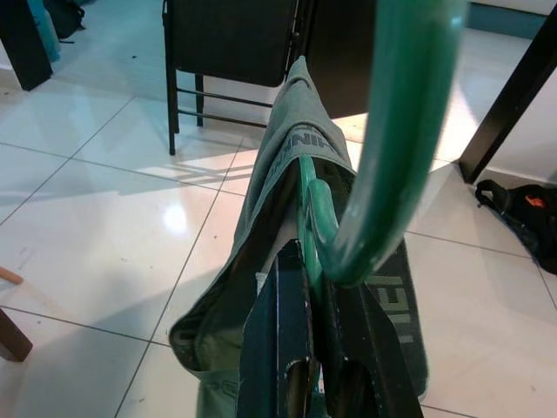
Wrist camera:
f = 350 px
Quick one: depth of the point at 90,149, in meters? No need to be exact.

around 1.21 m

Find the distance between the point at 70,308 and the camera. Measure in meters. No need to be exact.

around 0.83 m

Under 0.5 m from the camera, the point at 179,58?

nope

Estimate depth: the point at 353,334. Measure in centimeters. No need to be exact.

around 7 cm

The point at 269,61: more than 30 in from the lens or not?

yep

